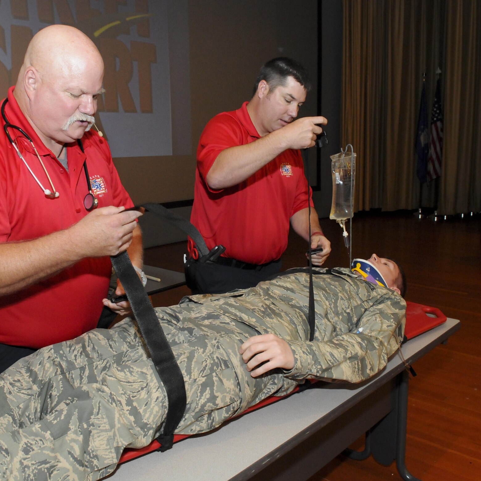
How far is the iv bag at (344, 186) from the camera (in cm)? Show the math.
Edges: (342, 152), (342, 220)
True size ~ 29.3 cm
Size in pixels = 220 - 152 = 68 px
Focal length ~ 460 px
Depth = focal length * true size / size in pixels = 460 * 29.3 / 68 = 198.2 cm
